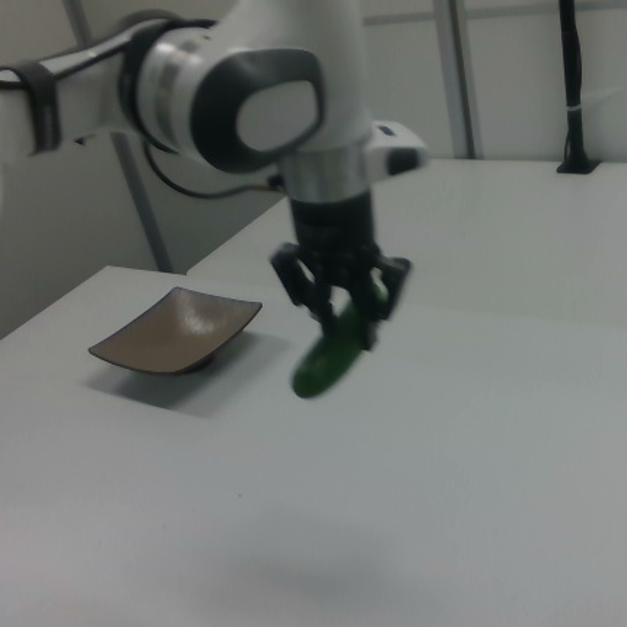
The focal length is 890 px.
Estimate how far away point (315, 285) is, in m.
0.833
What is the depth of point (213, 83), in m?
0.613
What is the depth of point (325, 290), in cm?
84.6
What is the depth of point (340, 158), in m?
0.720
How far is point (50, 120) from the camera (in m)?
0.648
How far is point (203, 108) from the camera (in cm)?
61.7
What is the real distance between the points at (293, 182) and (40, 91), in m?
0.204
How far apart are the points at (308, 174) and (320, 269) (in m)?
0.114
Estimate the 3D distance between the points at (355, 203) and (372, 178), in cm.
2.7
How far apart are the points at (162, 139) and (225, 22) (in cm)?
9.8
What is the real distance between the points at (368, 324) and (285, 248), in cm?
10.8
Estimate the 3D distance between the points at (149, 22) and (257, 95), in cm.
13.4
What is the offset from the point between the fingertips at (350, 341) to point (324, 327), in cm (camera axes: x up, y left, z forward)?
1.4, 2.5, -1.5
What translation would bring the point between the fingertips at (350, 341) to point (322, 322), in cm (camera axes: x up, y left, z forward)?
1.8, 2.6, -1.8
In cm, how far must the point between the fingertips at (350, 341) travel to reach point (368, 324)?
4.1
